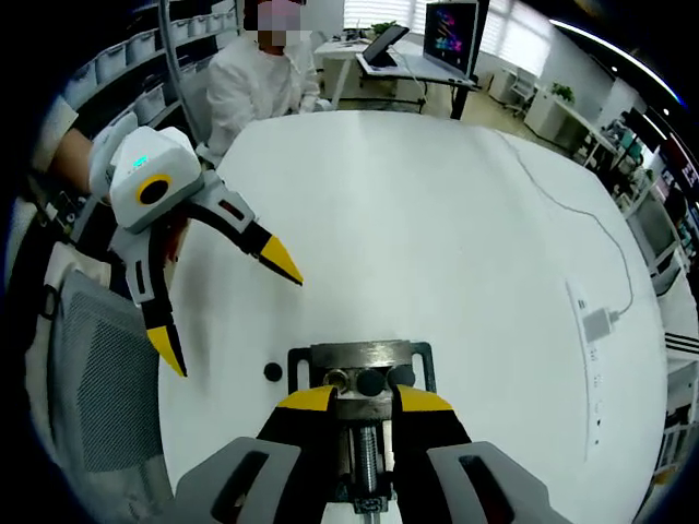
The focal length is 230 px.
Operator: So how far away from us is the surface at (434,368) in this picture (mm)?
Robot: 203 mm
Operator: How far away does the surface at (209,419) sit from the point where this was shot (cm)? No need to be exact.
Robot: 17 cm
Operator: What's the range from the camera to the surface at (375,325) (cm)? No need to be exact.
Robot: 23 cm
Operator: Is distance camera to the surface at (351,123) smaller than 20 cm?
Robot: no
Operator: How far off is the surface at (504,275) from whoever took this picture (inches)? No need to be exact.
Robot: 10 in
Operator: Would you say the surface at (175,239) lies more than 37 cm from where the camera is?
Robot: no
